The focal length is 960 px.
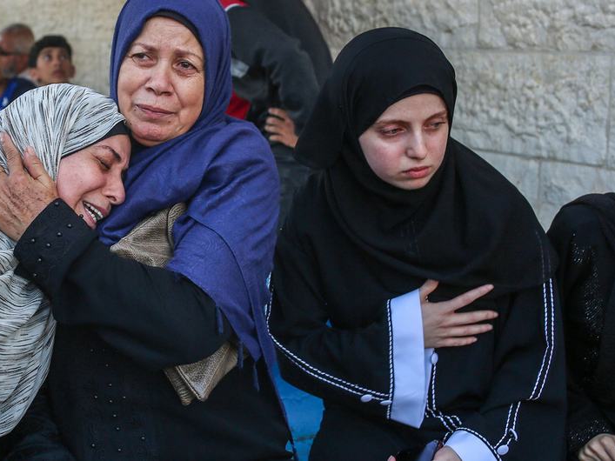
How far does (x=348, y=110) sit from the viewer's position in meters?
2.48

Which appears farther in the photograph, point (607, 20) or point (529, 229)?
point (607, 20)

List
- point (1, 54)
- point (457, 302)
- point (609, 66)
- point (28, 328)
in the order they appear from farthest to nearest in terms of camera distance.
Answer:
point (1, 54) > point (609, 66) > point (457, 302) > point (28, 328)

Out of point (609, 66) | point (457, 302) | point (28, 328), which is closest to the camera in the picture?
point (28, 328)

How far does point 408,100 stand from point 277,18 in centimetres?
184

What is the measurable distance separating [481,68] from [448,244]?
196 centimetres

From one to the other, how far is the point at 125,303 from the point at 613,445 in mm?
1367

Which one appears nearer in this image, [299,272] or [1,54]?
[299,272]

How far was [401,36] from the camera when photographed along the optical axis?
248 cm

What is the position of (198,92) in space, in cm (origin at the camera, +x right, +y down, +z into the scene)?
(-26, -33, 226)

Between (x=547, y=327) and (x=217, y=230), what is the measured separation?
0.92 metres

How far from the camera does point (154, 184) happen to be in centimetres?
215

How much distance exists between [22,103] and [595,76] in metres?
2.31

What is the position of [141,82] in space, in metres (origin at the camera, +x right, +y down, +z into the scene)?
(-0.39, -0.35, 2.24)

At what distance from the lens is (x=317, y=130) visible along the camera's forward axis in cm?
255

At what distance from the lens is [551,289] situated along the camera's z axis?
2.47m

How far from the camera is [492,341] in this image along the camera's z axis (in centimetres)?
249

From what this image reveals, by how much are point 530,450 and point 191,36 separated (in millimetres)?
1309

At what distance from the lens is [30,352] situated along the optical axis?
2.00 meters

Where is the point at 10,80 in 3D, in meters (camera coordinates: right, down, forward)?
(-2.04, -1.03, 6.48)

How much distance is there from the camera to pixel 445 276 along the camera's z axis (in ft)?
7.99

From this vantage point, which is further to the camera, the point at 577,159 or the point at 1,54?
the point at 1,54

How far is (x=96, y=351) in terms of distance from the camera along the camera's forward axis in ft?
7.06
